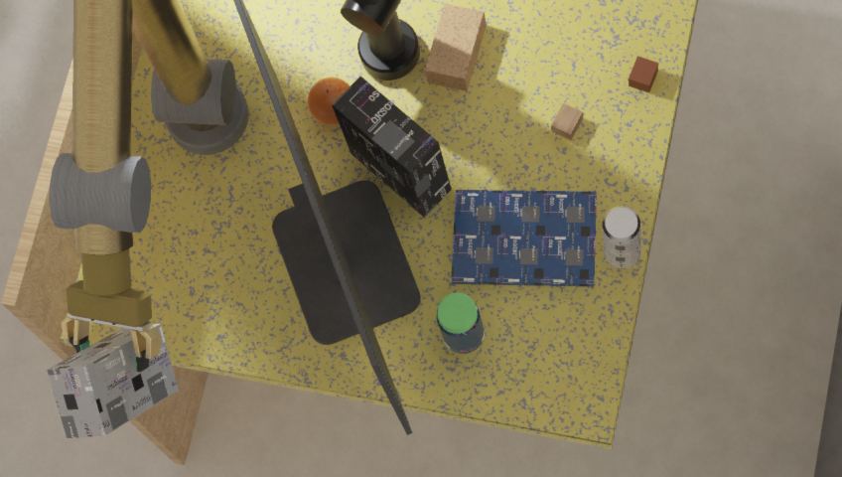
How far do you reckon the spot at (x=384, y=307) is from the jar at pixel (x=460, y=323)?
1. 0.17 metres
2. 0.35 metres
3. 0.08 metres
1
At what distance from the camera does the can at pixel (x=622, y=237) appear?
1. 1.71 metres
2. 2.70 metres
2
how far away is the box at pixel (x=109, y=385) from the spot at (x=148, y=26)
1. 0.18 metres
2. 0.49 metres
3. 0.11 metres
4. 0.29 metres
2
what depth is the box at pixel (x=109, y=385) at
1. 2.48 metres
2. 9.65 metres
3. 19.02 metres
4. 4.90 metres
1
